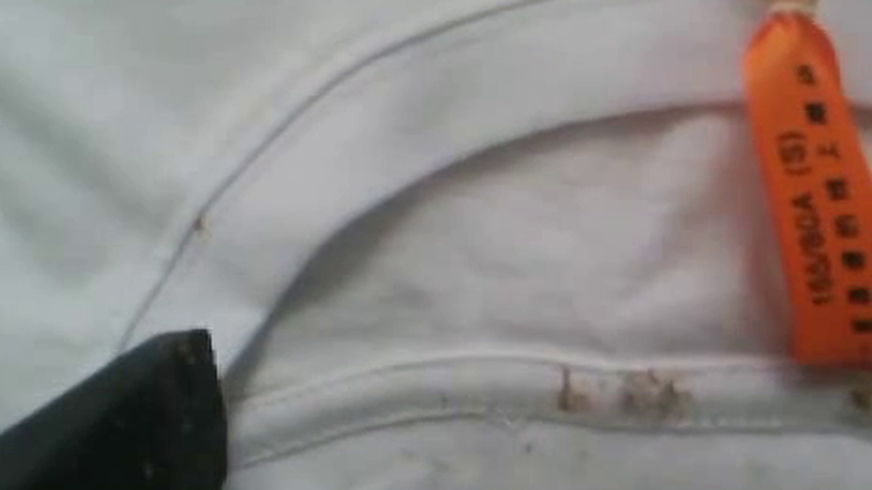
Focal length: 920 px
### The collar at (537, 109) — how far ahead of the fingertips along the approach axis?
2.0 centimetres.

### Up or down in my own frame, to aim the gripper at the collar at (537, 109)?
Up.

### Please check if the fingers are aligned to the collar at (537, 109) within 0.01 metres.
No.

